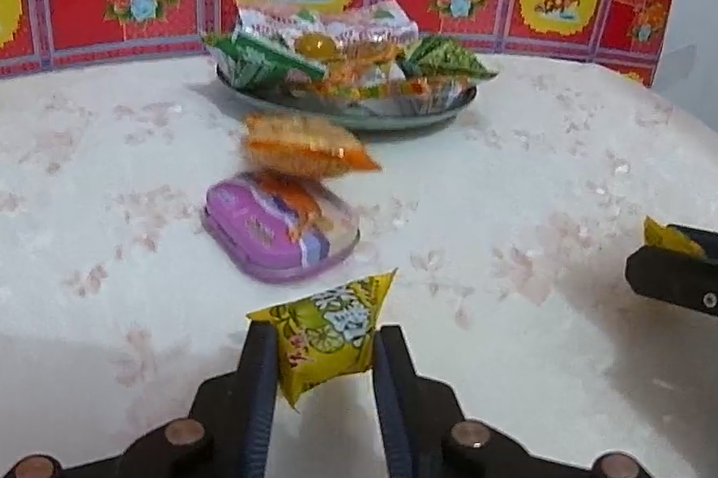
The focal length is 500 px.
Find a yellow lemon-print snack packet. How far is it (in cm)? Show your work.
Position in the image: (331, 338)
Opposite edges: (319, 292), (355, 374)
Apparent size = √((355 − 319)² + (374 − 292)²) = 90 px
Physical size ≈ 2.3 cm
Distance from the camera = focal length × physical size ÷ apparent size = 500 × 2.3 ÷ 90 = 12.8 cm
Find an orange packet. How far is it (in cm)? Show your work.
Position in the image: (305, 142)
Opposite edges: (243, 142), (369, 154)
Apparent size = √((369 − 243)² + (154 − 142)²) = 127 px
Physical size ≈ 4.6 cm
Distance from the camera = focal length × physical size ÷ apparent size = 500 × 4.6 ÷ 127 = 18.1 cm
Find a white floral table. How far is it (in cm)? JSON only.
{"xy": [15, 305], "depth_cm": 15.7}
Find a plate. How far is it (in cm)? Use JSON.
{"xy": [382, 123], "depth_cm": 26.5}
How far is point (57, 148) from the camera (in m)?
0.254
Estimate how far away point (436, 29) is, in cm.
45.1
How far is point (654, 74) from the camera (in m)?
0.560
